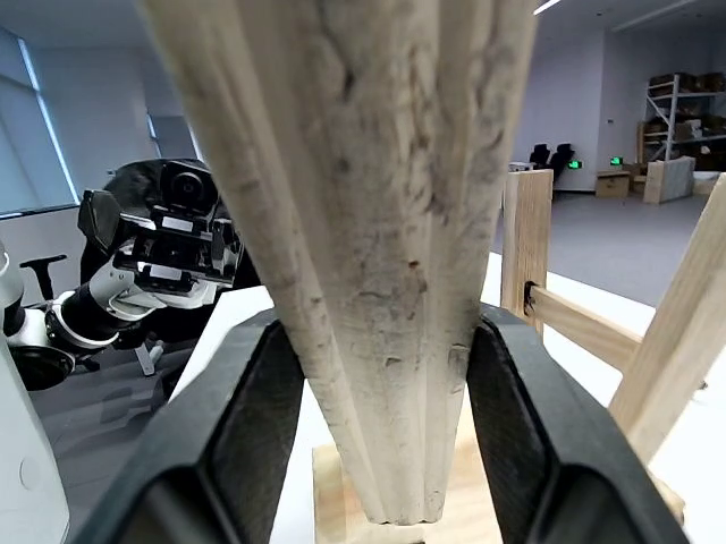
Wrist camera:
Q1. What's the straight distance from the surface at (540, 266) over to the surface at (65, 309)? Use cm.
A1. about 48.0 centimetres

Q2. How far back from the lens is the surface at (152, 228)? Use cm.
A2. about 26.8 centimetres

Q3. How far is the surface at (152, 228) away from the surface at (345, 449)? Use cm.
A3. about 24.3 centimetres

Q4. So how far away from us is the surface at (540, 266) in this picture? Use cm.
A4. about 31.8 centimetres

